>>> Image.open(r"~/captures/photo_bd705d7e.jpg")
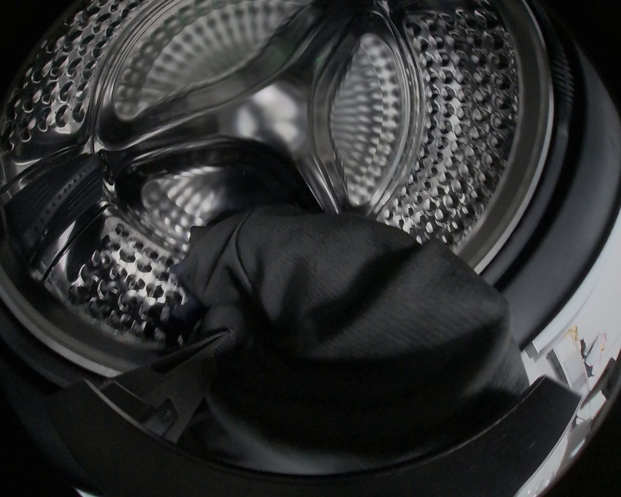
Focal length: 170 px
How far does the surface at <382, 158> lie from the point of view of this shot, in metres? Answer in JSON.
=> {"value_m": 0.295}
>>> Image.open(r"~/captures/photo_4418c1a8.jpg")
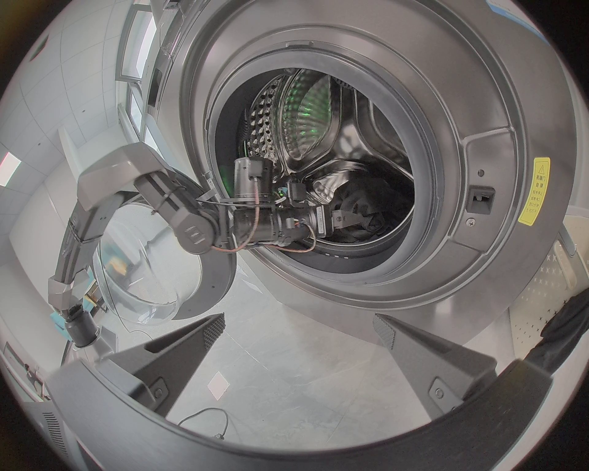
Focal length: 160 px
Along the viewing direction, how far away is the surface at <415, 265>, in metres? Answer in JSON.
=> {"value_m": 0.150}
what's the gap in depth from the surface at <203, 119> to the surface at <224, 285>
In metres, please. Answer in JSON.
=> {"value_m": 0.205}
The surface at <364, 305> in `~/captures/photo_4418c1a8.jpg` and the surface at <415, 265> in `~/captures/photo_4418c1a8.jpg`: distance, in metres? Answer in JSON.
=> {"value_m": 0.143}
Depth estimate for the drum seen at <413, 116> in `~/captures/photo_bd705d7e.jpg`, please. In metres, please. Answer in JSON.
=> {"value_m": 0.204}
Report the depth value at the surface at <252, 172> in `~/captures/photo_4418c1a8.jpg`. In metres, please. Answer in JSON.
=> {"value_m": 0.191}
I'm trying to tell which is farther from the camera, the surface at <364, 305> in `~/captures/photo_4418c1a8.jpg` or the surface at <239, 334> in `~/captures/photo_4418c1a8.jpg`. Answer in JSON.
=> {"value": "surface at <239, 334> in `~/captures/photo_4418c1a8.jpg`"}
